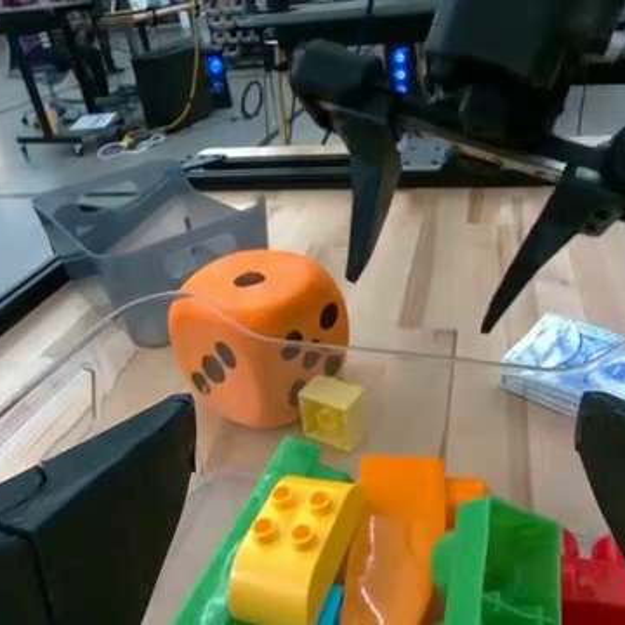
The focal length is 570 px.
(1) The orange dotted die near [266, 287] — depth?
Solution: 12.3 inches
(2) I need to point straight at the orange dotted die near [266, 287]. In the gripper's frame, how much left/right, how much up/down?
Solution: left: 2.0 inches and down: 1.4 inches
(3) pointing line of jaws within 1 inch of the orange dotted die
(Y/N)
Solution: N
